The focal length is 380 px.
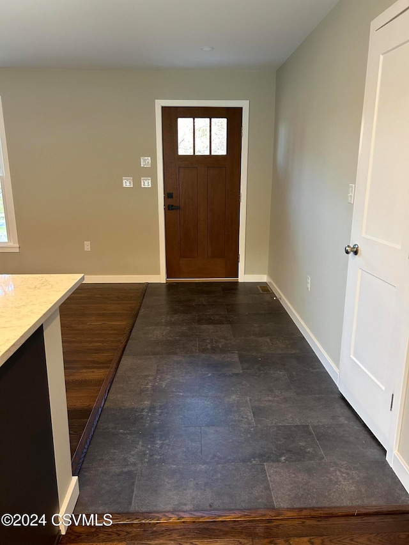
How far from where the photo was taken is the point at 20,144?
14.1 feet

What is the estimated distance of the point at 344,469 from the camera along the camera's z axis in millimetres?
1762

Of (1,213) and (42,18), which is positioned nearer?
(42,18)

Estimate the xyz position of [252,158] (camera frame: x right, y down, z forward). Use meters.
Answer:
(0.56, -1.34, 4.43)

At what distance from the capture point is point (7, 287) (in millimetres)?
1432

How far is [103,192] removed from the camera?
445 cm

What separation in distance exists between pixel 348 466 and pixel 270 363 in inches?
39.9

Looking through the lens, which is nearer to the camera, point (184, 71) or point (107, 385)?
point (107, 385)

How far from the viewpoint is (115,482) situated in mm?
1690

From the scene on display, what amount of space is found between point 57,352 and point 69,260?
11.1 feet

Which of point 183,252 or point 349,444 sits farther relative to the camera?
point 183,252

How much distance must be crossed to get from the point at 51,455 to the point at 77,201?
140 inches

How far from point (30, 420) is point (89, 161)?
3.70 meters

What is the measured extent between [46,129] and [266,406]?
150 inches

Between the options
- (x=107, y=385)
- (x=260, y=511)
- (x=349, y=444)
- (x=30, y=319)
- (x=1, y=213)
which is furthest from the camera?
(x=1, y=213)

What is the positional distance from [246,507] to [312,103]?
2752mm

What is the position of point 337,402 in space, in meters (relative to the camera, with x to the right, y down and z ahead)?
(0.80, 0.78, 2.28)

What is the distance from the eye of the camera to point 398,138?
5.62 ft

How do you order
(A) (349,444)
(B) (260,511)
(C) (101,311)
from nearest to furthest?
(B) (260,511) → (A) (349,444) → (C) (101,311)

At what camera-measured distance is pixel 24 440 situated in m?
1.16

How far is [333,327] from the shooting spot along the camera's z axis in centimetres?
258

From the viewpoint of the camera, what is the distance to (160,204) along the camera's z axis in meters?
4.51

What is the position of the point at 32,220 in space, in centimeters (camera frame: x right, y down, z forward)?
(-204, -62, 449)
